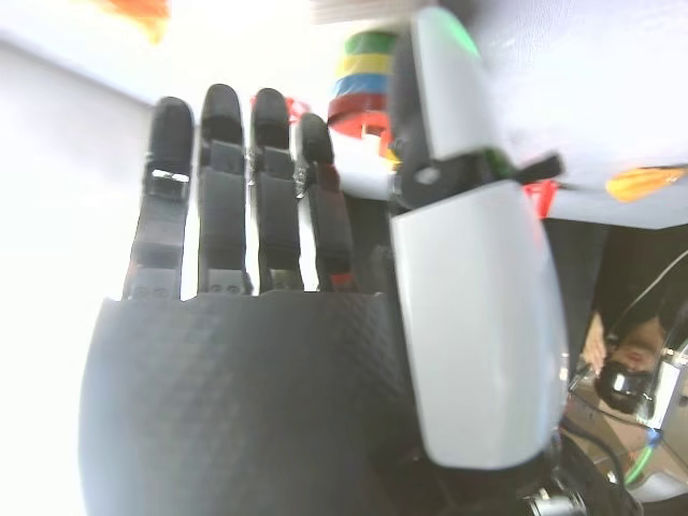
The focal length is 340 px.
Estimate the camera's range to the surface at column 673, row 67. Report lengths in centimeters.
around 16.0 cm
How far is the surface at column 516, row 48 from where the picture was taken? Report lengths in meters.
around 0.167 m
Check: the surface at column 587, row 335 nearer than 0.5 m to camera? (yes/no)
no
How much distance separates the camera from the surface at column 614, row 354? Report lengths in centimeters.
around 96.8 cm
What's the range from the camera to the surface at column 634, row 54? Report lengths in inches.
around 6.1 in
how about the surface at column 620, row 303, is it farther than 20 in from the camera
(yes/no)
yes
